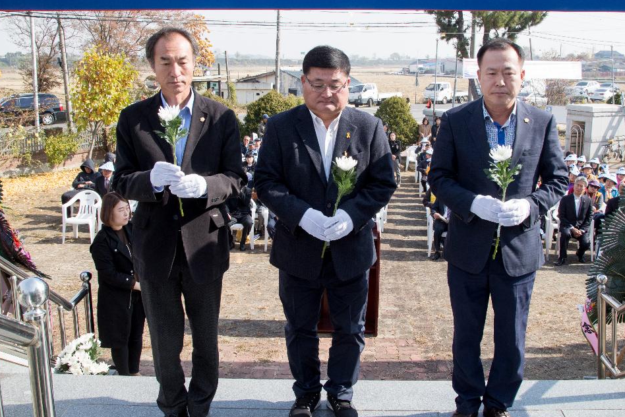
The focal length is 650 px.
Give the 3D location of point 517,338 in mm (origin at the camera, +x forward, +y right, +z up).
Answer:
(3141, 990, -624)

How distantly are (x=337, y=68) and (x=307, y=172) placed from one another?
0.51m

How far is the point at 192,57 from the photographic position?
3.10m

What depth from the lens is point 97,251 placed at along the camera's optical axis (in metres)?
5.08

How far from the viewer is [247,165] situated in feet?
50.4

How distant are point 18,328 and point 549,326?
715 cm

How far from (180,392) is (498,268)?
166 centimetres

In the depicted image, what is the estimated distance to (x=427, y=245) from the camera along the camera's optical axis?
12.1 metres

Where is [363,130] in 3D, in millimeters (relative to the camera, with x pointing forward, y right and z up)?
(3156, 249, 382)

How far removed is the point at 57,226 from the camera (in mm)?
13154

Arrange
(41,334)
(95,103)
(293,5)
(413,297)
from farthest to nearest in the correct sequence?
(95,103), (413,297), (293,5), (41,334)

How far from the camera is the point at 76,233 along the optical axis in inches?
480

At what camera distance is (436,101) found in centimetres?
4352

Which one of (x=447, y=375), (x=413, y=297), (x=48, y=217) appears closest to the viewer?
(x=447, y=375)

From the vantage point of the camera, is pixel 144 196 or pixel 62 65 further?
pixel 62 65

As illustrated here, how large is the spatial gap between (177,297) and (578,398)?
223cm

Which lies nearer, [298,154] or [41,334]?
[41,334]

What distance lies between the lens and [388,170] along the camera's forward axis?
10.4ft

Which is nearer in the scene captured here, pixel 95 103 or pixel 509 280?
pixel 509 280

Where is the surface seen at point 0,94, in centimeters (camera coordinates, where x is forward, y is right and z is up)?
(3478, -1682, 618)

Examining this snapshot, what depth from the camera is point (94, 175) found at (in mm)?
13618

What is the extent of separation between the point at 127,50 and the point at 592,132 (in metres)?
21.3

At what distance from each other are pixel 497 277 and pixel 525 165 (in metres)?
0.56
